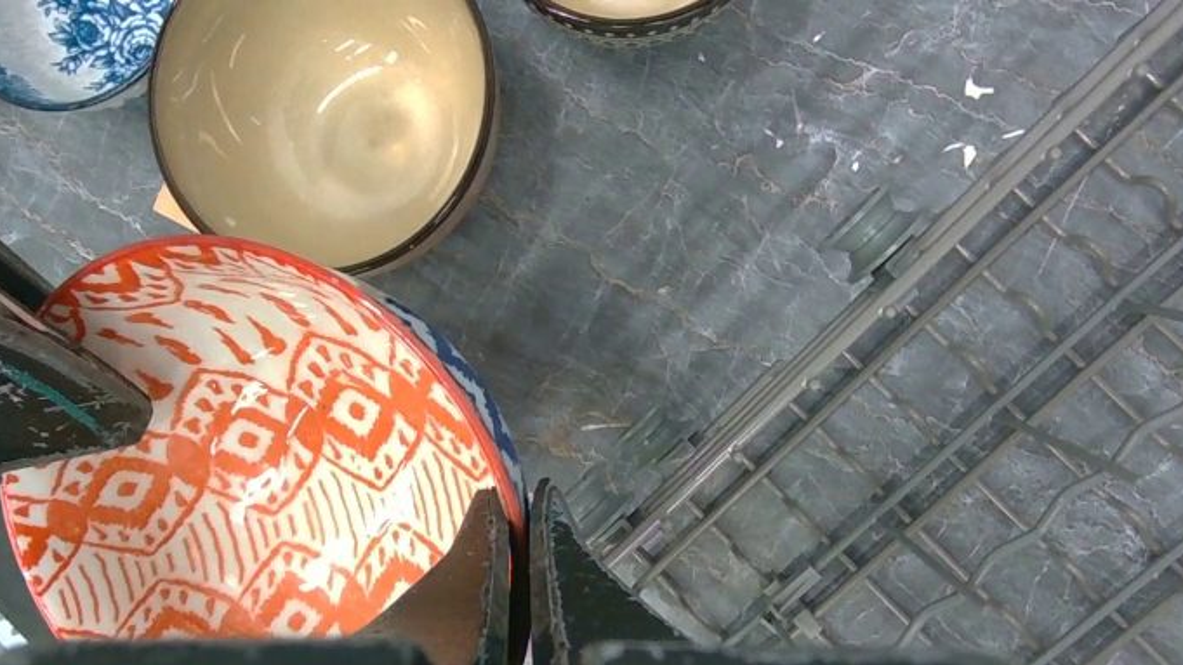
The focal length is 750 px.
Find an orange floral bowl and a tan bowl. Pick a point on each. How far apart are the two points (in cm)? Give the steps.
Orange floral bowl: at (256, 525), depth ≈ 18.7 cm
Tan bowl: at (322, 99), depth ≈ 31.6 cm
Difference across the image ≈ 16.3 cm
Depth difference = 31.6 − 18.7 = 12.9 cm
Total distance = √(difference across the image² + depth difference²) = √(16.3² + 12.9²) = 20.8 cm
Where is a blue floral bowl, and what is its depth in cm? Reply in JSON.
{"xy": [56, 52], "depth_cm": 32.9}
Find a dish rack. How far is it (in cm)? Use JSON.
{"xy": [977, 485], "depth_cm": 29.7}
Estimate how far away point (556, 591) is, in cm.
9.2
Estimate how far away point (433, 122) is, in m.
0.309
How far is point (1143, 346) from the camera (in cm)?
28.5
